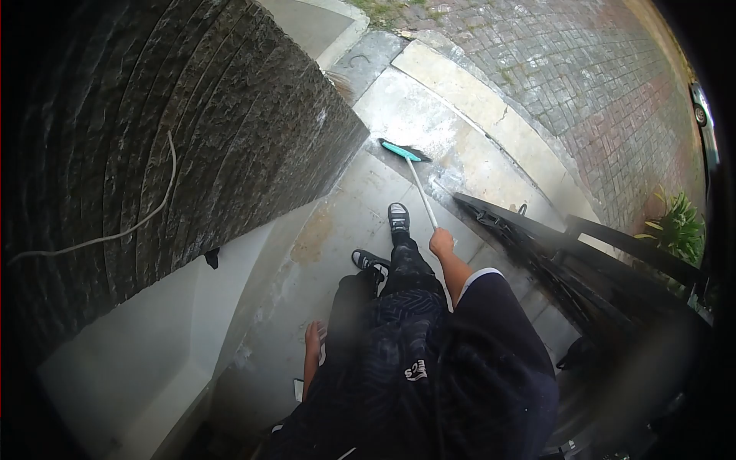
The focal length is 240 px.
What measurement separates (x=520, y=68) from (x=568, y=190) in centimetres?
101.5

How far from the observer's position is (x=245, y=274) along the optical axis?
34.79 inches

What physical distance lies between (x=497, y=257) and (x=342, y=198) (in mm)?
1052

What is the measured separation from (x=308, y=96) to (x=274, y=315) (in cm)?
183.1

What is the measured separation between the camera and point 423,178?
4.289ft

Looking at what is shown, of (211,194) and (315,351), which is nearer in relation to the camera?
(211,194)

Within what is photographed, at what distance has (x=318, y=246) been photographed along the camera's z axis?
4.809ft

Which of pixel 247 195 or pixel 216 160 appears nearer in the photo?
pixel 216 160

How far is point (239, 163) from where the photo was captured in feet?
1.18

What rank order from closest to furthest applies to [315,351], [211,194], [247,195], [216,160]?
[216,160] < [211,194] < [247,195] < [315,351]

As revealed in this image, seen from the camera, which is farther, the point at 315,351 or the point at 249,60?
the point at 315,351

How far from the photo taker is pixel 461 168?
1.30m

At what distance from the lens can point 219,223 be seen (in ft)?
1.36

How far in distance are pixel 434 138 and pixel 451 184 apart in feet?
0.96

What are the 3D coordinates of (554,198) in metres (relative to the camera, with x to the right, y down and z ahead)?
(1.393, -0.185, 1.316)

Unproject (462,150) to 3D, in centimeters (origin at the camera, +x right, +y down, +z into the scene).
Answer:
(58.4, -44.1, 129.3)

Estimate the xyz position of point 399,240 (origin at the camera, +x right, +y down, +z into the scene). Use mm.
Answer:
(192, 95, 1346)

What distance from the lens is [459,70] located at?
125.8 centimetres

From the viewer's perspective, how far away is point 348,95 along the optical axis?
125.5 cm

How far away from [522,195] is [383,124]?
1.02 m

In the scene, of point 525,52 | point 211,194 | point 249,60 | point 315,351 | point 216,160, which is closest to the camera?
point 249,60

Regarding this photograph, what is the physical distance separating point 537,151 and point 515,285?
980mm

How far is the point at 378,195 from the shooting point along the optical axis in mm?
1338
